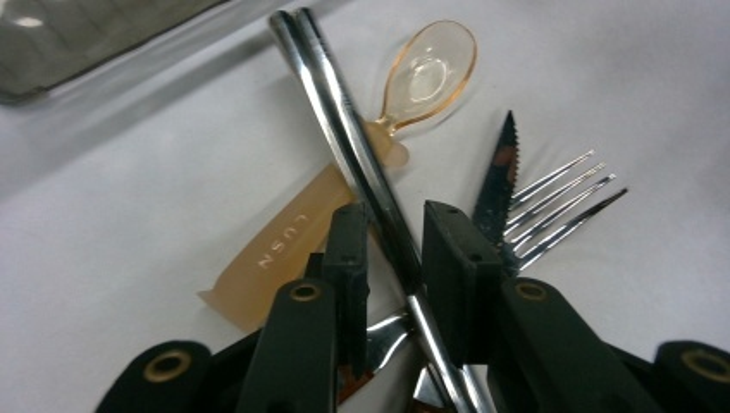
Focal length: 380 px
<question>Estimate the camera's range to the surface at (507, 110).</question>
<answer>15.3 centimeters</answer>
<question>Estimate the camera's range to the surface at (279, 255).</question>
<answer>9.2 centimeters</answer>
<question>Estimate the camera's range to the surface at (214, 43).</question>
<answer>13.9 centimeters</answer>
<question>Estimate the camera's range to the surface at (639, 95).</question>
<answer>16.8 centimeters</answer>
<question>Estimate the camera's range to the surface at (98, 322).</question>
<answer>10.8 centimeters</answer>
<question>Estimate the camera's range to the surface at (458, 114).</question>
<answer>14.9 centimeters</answer>
<question>What's the depth to the surface at (470, 138)?</question>
<answer>14.7 centimeters</answer>
